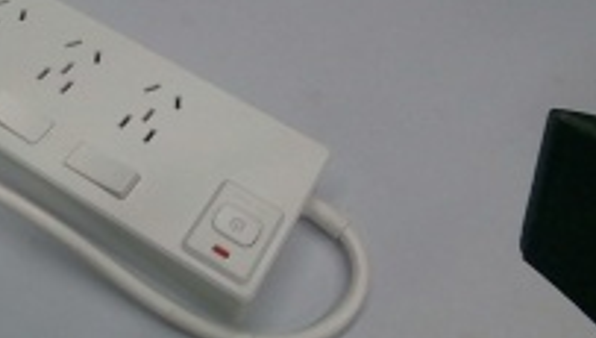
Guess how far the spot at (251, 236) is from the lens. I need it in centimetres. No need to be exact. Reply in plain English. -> Along the camera's viewing axis, the spot at (251, 236) is 25 cm out.
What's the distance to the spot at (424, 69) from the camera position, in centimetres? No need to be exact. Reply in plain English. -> The spot at (424, 69) lies at roughly 38 cm from the camera.
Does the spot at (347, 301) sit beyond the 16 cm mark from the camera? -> yes
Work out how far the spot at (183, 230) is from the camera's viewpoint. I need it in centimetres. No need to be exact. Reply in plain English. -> The spot at (183, 230) appears at a camera distance of 25 cm.
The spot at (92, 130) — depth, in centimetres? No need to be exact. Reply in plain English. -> The estimated depth of the spot at (92, 130) from the camera is 26 cm.
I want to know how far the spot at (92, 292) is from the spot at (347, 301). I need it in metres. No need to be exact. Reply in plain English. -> Taking depth into account, the spot at (92, 292) and the spot at (347, 301) are 0.10 m apart.
